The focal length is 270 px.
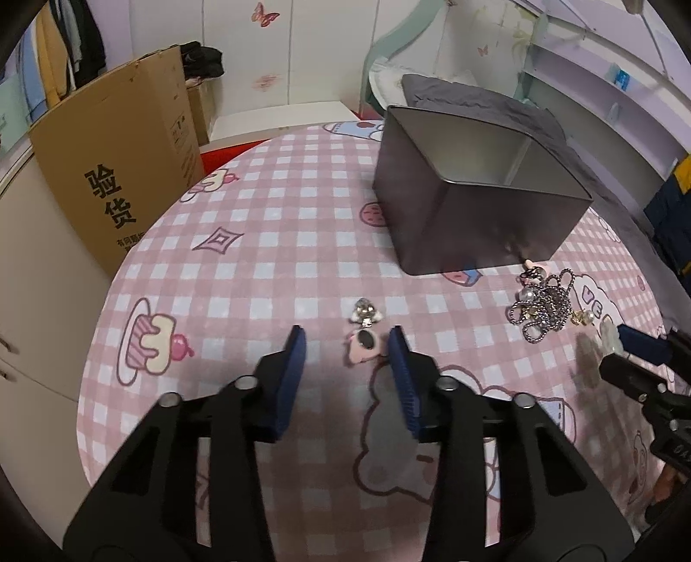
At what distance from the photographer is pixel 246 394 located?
0.235ft

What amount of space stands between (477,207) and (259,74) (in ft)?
4.198

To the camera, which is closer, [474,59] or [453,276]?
[453,276]

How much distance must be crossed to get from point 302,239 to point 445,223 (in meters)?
0.086

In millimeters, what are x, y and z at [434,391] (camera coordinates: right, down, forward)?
(28, 40, 75)

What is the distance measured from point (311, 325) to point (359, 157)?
164 millimetres

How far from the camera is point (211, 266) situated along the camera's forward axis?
0.145 meters

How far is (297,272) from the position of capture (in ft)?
0.487

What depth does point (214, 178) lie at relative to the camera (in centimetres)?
19.9

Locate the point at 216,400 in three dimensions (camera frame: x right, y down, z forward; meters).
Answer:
(-0.040, 0.041, 0.067)

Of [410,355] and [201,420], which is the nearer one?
[201,420]

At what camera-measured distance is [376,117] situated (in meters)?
1.106

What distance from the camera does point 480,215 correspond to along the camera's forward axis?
121 mm

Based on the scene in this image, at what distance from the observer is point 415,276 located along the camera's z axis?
154 millimetres

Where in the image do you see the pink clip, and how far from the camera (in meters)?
(364, 346), 0.125 meters

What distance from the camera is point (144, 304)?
0.406 feet

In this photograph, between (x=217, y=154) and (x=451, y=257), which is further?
(x=217, y=154)

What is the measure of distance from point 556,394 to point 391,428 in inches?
4.17
